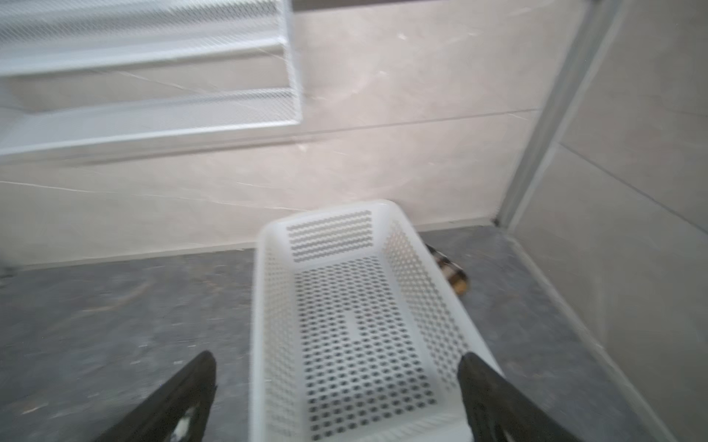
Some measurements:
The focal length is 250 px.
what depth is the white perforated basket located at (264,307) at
Looking through the camera, the white perforated basket located at (264,307) is about 343 millimetres away.
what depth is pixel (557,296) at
Looking through the camera, pixel (557,296) is about 482 millimetres away.
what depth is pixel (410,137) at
Looking through the camera, pixel (410,137) is about 465 millimetres away.
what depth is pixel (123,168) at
Looking through the camera, pixel (123,168) is about 455 millimetres away.
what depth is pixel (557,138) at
Looking through the camera, pixel (557,138) is about 456 millimetres away.
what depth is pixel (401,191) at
Looking through the camera, pixel (401,191) is about 541 millimetres away.
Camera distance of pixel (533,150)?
Pixel (533,150) is at a depth of 491 millimetres.
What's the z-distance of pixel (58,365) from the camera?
In this image, the depth of pixel (58,365) is roughly 398 millimetres.
